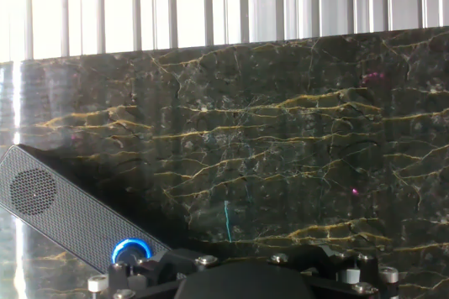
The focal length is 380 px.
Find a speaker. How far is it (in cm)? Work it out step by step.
Position in the image: (28, 186)
Edges: (56, 243), (91, 195)
Size in pixels = sqrt((91 - 56)**2 + (243 - 195)**2) = 59 px
Physical size ~ 5.5 cm
Distance = focal length * physical size / size in pixels = 380 * 5.5 / 59 = 35.4 cm
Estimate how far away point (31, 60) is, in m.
0.417
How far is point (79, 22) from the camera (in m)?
0.421
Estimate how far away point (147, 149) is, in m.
0.419
